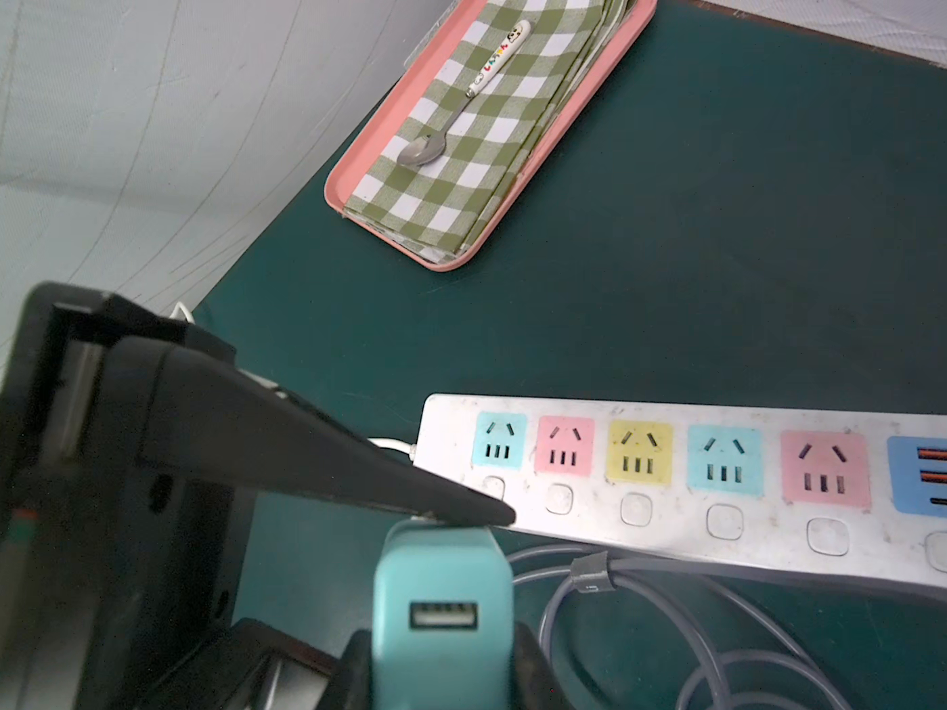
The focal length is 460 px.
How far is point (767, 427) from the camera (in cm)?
24.4
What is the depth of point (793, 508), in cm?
22.8
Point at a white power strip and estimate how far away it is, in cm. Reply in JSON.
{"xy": [862, 495], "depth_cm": 21.9}
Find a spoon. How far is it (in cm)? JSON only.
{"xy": [424, 147], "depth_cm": 45.8}
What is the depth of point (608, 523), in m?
0.259
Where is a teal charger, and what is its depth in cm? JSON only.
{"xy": [442, 582], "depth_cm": 8.1}
